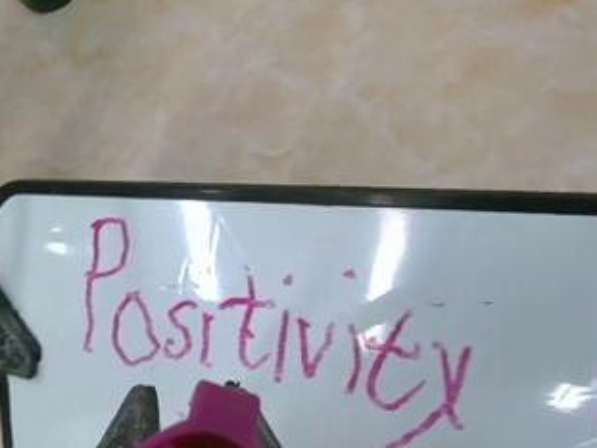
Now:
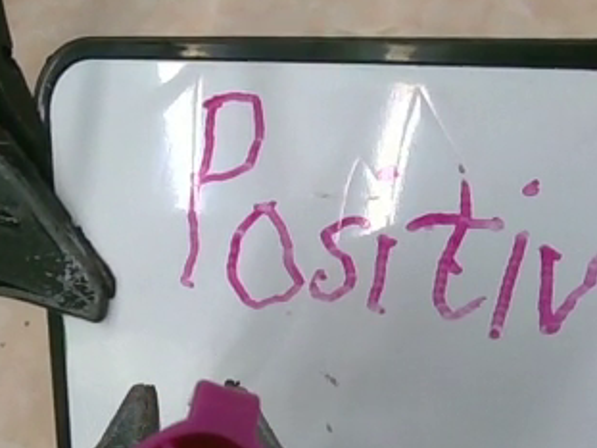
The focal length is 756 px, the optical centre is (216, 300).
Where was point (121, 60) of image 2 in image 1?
[39, 196]
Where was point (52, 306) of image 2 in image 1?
out of view
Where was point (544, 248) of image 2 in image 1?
[299, 320]
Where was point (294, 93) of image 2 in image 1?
[145, 218]
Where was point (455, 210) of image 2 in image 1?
[246, 295]
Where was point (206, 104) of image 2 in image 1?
[92, 226]
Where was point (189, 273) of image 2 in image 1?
[88, 342]
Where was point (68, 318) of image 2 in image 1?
[10, 378]
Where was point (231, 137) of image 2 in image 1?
[109, 247]
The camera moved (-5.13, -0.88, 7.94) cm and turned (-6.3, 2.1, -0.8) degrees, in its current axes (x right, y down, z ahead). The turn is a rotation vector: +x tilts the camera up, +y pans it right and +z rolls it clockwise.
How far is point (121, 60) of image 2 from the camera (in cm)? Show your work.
In image 1: (39, 196)
Lens distortion: small
Without the rotation = (39, 196) rotated by (6.3, -2.1, 0.8) degrees = (7, 105)
Parallax in x = 7 - 121 = -114 px
Pixels from centre = 7 - 216 = -209 px
Depth = (focal length · move right - pixels from centre · move ahead) / parallax = (756 · (-5.13) - (-209) · 7.94) / (-114) = (-3878.28 - (-1659.46)) / (-114) = -2218.82 / (-114) = 19.5 cm
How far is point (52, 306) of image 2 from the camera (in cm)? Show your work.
In image 1: out of view, so can't triangulate
Depth by eye ≈ 22.1 cm
